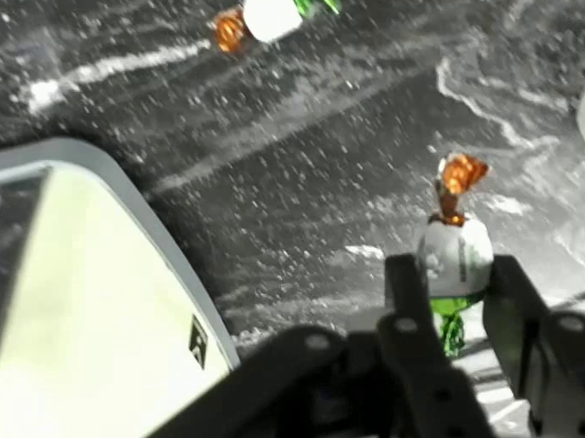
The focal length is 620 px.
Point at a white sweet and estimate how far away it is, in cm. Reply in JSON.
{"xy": [272, 18], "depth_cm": 26.0}
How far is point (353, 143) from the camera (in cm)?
32.7
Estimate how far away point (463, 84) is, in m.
0.310
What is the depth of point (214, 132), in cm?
31.3
